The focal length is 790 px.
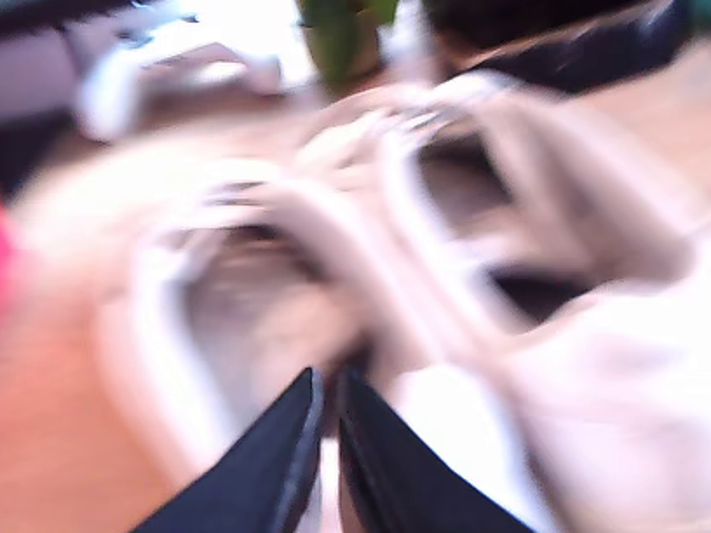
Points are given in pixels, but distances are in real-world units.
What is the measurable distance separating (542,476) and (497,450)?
21 millimetres

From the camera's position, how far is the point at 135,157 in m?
0.52

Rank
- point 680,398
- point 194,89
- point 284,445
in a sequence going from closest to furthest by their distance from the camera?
1. point 284,445
2. point 680,398
3. point 194,89

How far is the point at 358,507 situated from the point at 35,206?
0.45 m

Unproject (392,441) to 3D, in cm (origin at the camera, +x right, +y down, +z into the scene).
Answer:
(0.5, 2.3, 10.4)

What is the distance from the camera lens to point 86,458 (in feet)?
1.04

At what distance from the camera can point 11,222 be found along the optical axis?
1.602ft

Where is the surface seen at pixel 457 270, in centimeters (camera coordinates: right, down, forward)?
(2.9, 0.1, 22.9)

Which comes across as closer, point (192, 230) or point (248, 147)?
point (192, 230)

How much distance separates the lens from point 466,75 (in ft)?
1.39

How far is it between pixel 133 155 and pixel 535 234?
1.107 feet

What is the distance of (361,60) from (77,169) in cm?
20.6

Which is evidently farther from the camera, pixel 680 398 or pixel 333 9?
pixel 333 9

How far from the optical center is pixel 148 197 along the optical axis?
47.1 cm

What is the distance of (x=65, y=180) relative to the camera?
51.7 cm

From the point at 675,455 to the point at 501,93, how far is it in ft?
0.41

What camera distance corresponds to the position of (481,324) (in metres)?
0.21

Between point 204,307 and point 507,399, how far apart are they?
0.391 ft

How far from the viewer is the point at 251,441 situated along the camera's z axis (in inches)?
4.07

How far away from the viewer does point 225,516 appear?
0.09m

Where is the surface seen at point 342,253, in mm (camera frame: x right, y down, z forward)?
(-4, -4, 240)

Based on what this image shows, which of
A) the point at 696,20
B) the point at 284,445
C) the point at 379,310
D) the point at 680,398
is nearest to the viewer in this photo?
the point at 284,445

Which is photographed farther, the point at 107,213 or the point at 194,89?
the point at 194,89
